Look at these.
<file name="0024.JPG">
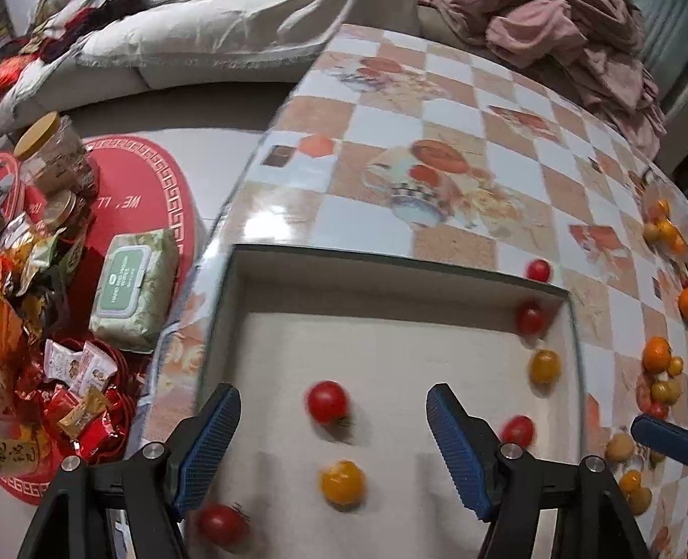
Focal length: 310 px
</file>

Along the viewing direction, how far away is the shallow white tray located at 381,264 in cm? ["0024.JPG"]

16.0cm

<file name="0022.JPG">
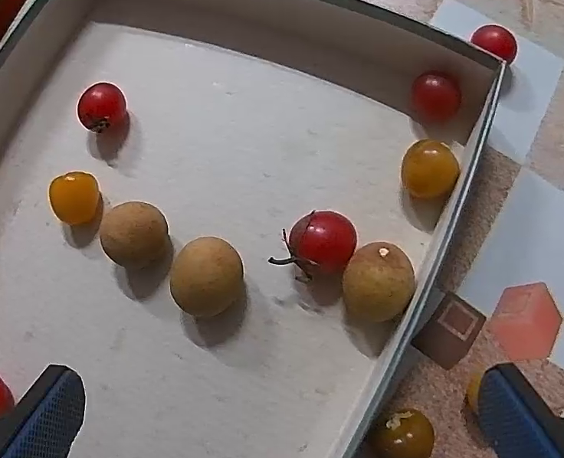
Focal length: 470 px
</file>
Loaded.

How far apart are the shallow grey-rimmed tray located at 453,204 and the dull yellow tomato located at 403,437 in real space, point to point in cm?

8.0cm

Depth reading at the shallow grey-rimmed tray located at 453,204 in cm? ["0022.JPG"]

15.0cm

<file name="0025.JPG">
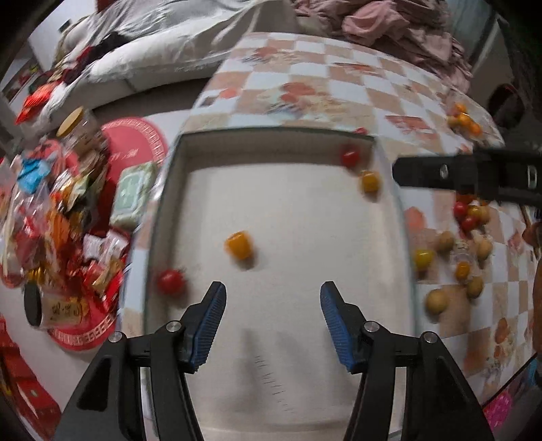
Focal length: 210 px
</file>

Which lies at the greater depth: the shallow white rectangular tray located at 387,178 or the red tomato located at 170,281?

the shallow white rectangular tray

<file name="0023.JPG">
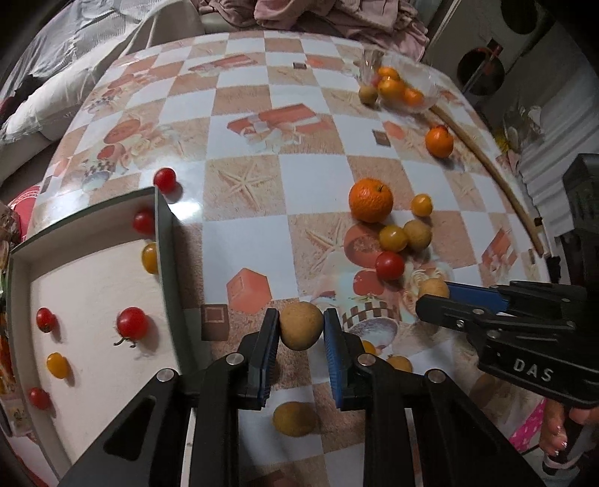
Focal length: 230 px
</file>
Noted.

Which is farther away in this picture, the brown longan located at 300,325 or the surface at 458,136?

the surface at 458,136

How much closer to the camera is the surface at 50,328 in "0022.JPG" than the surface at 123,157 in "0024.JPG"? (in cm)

30.3cm

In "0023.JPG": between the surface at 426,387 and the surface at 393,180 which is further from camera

the surface at 393,180

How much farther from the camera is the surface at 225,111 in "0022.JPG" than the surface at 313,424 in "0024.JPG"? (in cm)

4.6cm

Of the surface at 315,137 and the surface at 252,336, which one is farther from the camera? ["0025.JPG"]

the surface at 315,137

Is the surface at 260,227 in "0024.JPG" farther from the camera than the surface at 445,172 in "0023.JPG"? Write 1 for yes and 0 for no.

0

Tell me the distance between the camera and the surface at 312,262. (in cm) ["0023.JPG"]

16.9cm

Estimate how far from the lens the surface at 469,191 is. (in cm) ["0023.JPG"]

23.2cm

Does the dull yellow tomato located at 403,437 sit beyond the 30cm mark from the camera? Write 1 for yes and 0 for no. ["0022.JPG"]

0

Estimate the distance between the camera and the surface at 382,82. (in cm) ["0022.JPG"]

18.9cm

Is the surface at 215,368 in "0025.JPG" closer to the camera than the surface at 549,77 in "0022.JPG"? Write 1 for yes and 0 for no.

1

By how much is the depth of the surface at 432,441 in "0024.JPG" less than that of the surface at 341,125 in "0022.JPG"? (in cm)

3.9cm

